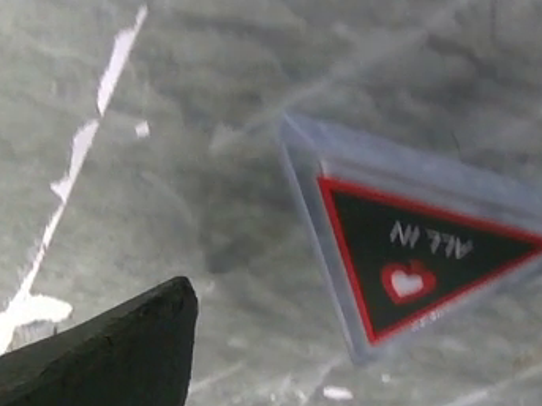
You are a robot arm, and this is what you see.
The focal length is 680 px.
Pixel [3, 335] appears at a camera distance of 19.1cm.
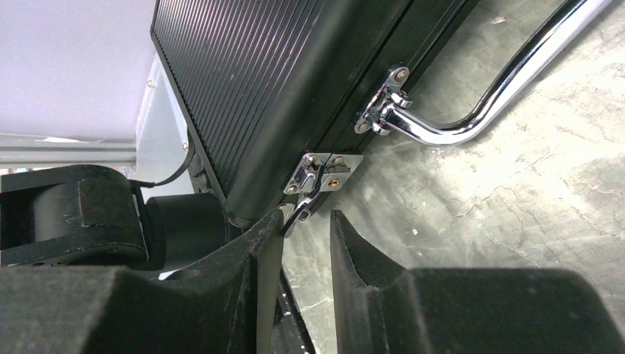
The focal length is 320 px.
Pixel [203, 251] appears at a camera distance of 25.4cm.
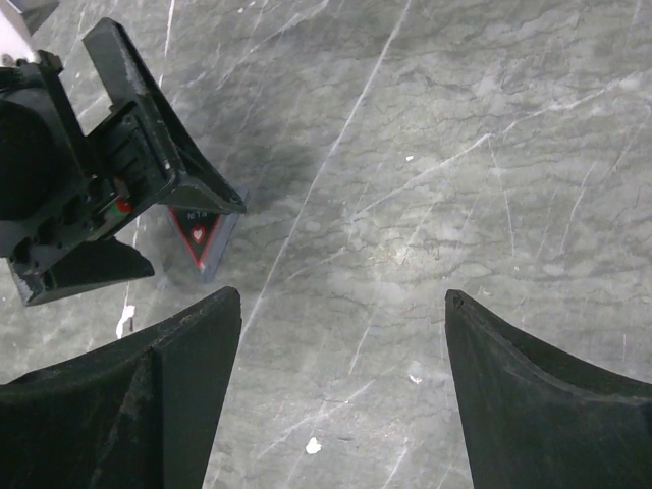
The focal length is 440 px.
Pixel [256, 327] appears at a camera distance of 29.3cm.
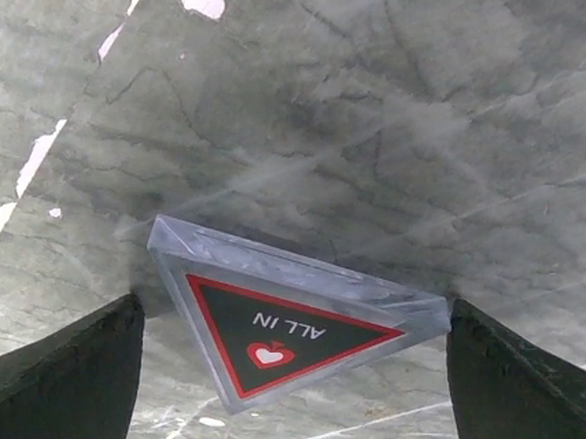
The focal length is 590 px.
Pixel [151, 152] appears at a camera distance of 11.8cm.
